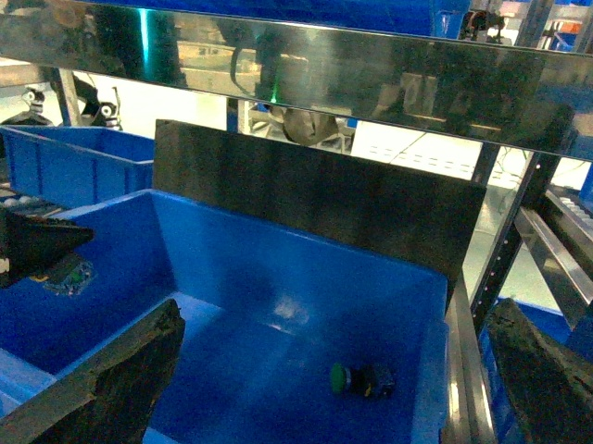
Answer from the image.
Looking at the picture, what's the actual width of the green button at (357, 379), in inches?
around 1.5 inches

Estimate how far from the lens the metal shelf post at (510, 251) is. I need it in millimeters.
around 859 millimeters

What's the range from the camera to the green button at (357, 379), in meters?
around 0.471 meters

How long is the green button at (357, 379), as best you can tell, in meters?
around 0.080 meters

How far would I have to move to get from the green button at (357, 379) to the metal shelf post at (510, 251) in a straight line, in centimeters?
around 58.2 centimeters

